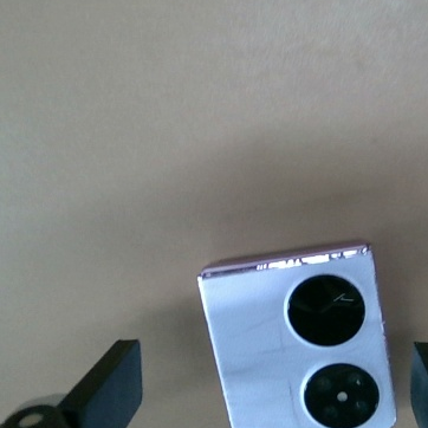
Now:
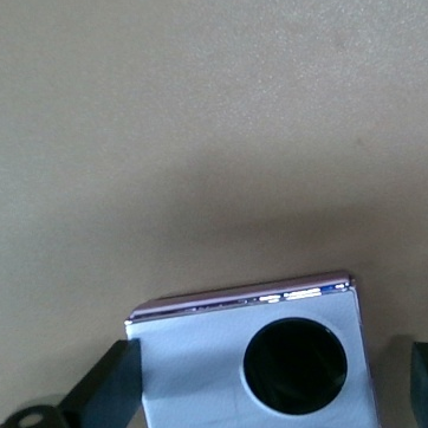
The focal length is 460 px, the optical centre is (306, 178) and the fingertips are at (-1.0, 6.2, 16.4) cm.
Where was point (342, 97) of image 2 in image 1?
[361, 107]
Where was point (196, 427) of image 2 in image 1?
[251, 356]
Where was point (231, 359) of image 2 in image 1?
[278, 306]
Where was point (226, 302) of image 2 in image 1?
[274, 263]
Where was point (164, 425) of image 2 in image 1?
[227, 354]
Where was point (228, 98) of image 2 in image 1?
[273, 107]
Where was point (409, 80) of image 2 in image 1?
[414, 94]
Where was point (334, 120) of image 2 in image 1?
[354, 124]
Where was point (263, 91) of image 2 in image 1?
[300, 102]
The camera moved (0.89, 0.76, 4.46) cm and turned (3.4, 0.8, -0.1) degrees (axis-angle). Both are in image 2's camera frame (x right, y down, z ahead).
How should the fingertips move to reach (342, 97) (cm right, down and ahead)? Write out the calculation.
Match in image 1: (361, 107)
Lens distortion: small
With the camera's turn undone = (361, 107) rotated by (-3.4, -0.8, 0.1) degrees = (354, 135)
Parallax in y = 135 - 97 = 38 px
Pixels from centre = 135 - 178 = -43 px
Depth = (focal length · move down - pixels from centre · move ahead) / parallax = (460 · 0.76 - (-43) · 4.46) / 38 = (349.6 - (-191.78)) / 38 = 541.38 / 38 = 14.2 cm
Right of the camera = (x - centre x) · depth / focal length = (342 - 306) · 14.2 / 460 = 1.1 cm
Down from the camera = (y - centre y) · depth / focal length = (97 - 178) · 14.2 / 460 = -2.5 cm
Offset = (right, down, depth) - fingertips = (1.1, -2.5, 14.2) - (-1.0, 6.2, 16.4) = (2.1, -8.7, -2.2) cm
Between the fingers? no
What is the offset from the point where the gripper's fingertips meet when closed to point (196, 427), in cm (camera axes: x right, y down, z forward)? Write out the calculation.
Match in image 1: (251, 356)
Lens distortion: small
With the camera's turn undone = (251, 356) rotated by (-3.4, -0.8, 0.1) degrees = (243, 388)
Parallax in x = 243 - 196 = 47 px
Pixels from centre = 243 - 306 = -63 px
Depth = (focal length · move right - pixels from centre · move ahead) / parallax = (460 · 0.89 - (-63) · 4.46) / 47 = (409.4 - (-280.98)) / 47 = 690.38 / 47 = 14.7 cm
Right of the camera = (x - centre x) · depth / focal length = (196 - 306) · 14.7 / 460 = -3.5 cm
Down from the camera = (y - centre y) · depth / focal length = (427 - 178) · 14.7 / 460 = 8.0 cm
Offset = (right, down, depth) - fingertips = (-3.5, 8.0, 14.7) - (-1.0, 6.2, 16.4) = (-2.5, 1.8, -1.7) cm
Between the fingers? maybe
